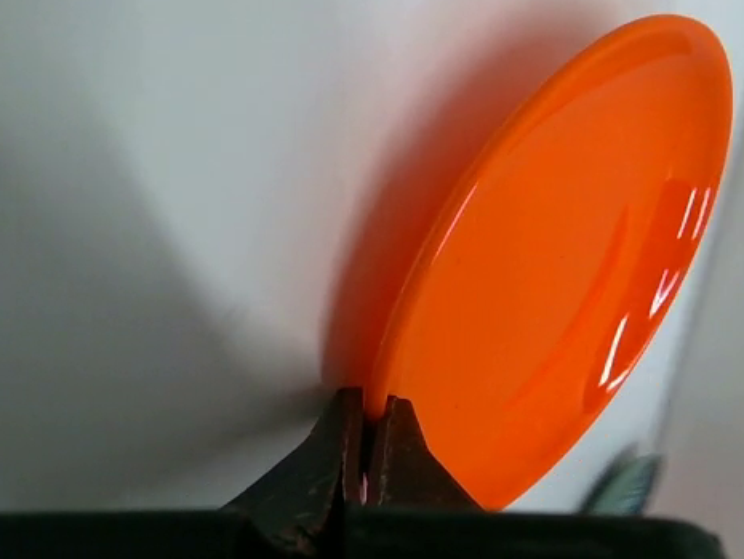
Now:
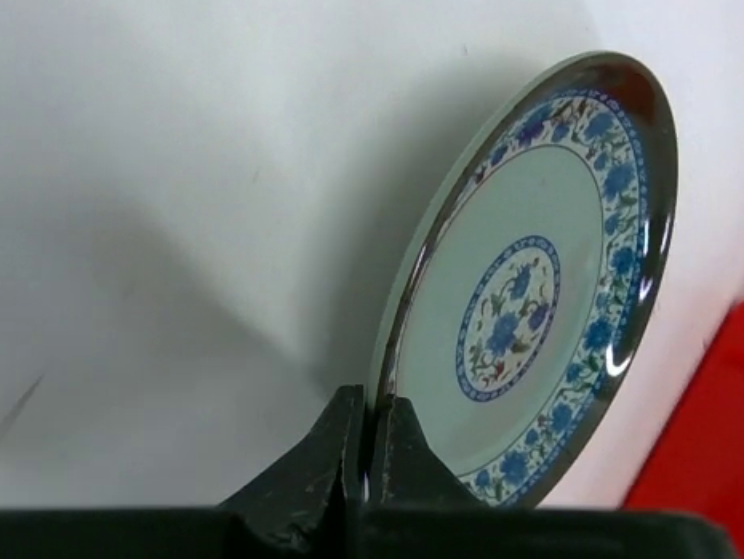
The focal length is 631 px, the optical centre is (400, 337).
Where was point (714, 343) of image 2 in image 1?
out of view
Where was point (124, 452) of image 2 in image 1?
out of view
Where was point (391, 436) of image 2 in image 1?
on the gripper
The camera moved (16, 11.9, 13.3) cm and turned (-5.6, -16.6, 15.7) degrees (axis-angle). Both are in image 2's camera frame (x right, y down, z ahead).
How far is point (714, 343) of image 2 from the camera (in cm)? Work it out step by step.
In image 1: out of view, so can't triangulate
Depth by eye ≈ 35.8 cm
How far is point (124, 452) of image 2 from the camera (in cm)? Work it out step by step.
In image 1: out of view, so can't triangulate
Depth by eye ≈ 13.9 cm
